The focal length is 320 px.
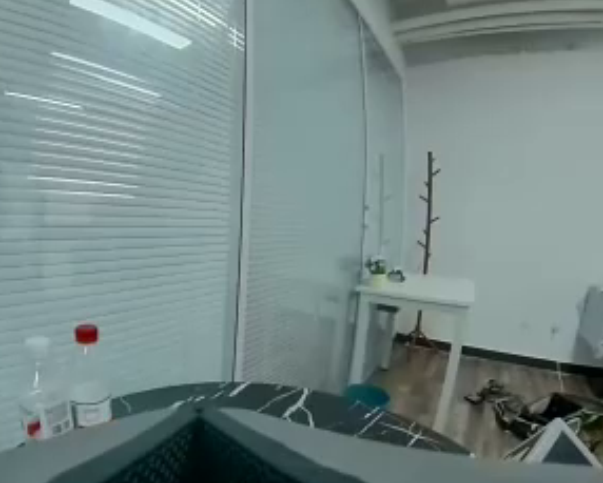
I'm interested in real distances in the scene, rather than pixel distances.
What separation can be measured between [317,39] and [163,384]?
1402 millimetres

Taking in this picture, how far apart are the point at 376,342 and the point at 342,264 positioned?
93.8 cm

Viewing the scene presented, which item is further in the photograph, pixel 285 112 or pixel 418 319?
pixel 418 319

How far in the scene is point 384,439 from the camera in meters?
0.550

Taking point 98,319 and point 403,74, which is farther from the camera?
point 403,74

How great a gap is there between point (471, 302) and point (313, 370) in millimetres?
810

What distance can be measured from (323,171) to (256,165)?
18.53 inches

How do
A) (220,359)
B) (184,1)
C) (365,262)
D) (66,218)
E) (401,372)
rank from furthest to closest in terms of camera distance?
1. (401,372)
2. (365,262)
3. (220,359)
4. (184,1)
5. (66,218)

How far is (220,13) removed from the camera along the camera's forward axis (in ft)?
2.465

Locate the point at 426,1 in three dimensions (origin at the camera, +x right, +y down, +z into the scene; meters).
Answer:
(1.207, -2.039, 2.446)

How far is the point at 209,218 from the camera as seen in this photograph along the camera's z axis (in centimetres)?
78.3

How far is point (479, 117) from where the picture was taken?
265.6 cm

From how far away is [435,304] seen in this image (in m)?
1.577

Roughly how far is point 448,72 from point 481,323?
216.8cm

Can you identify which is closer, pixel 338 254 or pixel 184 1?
pixel 184 1

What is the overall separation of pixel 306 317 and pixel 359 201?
28.69 inches

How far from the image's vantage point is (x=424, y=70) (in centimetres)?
277.6

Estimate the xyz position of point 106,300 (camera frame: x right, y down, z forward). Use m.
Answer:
(-0.380, 0.121, 0.541)

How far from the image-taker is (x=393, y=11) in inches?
98.87

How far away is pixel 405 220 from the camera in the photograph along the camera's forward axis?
9.265 feet

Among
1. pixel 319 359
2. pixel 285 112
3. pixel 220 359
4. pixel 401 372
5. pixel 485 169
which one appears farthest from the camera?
pixel 485 169

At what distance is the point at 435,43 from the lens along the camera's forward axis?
2.736m

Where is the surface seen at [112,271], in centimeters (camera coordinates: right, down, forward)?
(-36.8, 6.0, 54.9)
